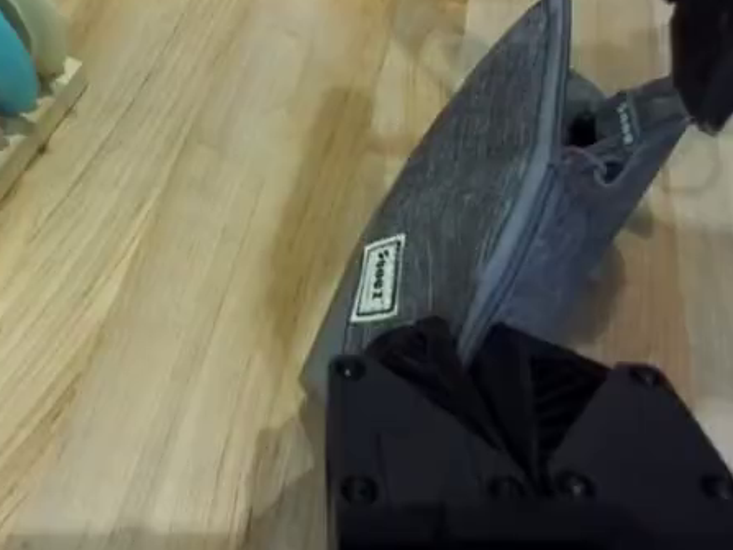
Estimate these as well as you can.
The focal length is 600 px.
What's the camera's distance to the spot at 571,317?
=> Estimated at 30.7 centimetres.
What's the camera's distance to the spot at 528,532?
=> Estimated at 9.6 centimetres.
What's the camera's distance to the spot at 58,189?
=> Estimated at 27.3 centimetres.
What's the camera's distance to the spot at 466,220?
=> Estimated at 22.1 centimetres.
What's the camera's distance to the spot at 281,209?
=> Estimated at 29.7 centimetres.
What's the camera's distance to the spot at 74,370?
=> Estimated at 23.4 centimetres.
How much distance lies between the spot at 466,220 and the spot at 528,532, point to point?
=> It comes to 13.9 centimetres.
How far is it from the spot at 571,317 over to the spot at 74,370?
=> My estimate is 23.3 centimetres.
